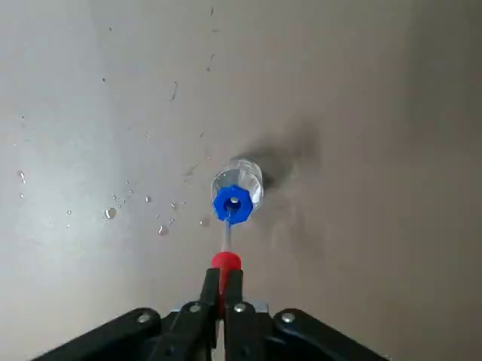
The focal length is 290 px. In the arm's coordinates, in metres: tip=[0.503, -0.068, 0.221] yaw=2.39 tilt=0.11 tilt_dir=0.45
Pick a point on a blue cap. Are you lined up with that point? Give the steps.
Blue cap: at (238, 210)
Where the gripper would land: (237, 214)
Error right in the picture ≈ 0.000 m
Error up in the picture ≈ 0.003 m
Picture right, in the arm's axes = (cos(yaw), sin(yaw)) = (cos(2.39), sin(2.39)) = (-0.731, 0.683)
Picture up, in the arm's axes = (-sin(yaw), cos(yaw)) = (-0.683, -0.731)
Move = error right * picture right + error up * picture up = 0.000 * (-0.731, 0.683) + 0.003 * (-0.683, -0.731) = (-0.002, -0.002) m
Target = tip + move = (0.503, -0.068) + (-0.002, -0.002) = (0.501, -0.070) m
Distance to move = sqrt((-0.002)^2 + (-0.002)^2) = 0.003 m
Lined up (within 0.02 m)? 0.003 < 0.02, so yes
